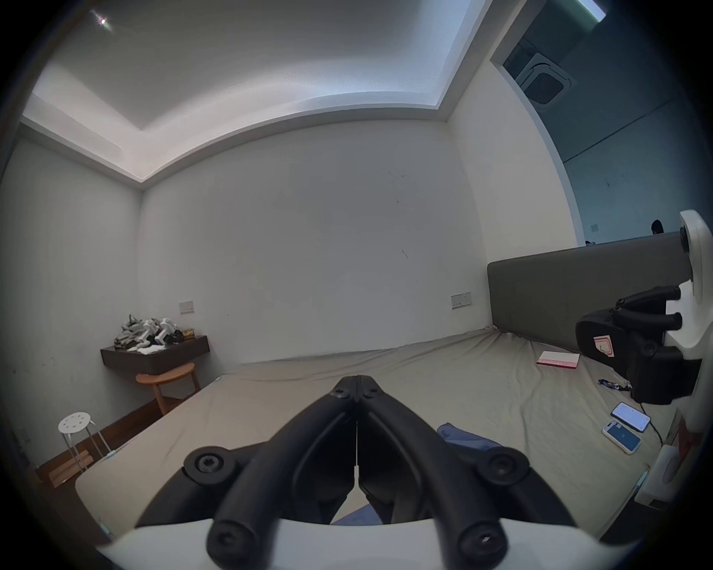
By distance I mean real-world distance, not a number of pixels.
If I drew a straight line from the spot at (458, 195) to the spot at (393, 275), how long would it be? No need to be exact.
about 0.9 meters

The spot at (501, 240) vs the spot at (475, 238), which is nearer the lens?
the spot at (501, 240)

Distance of the spot at (423, 179) from the lens? No need to be exact.
about 1.5 meters

Using depth, how far is the spot at (501, 240) from the spot at (391, 118)? No need to be exact.
about 1.4 meters

Please tell me the depth of the spot at (391, 118) as seen from the camera. No need to be exact.
about 1.5 meters

How far apart are the spot at (396, 118) and the spot at (475, 238) in real space, point to point? No need to be exact.
about 1.2 meters

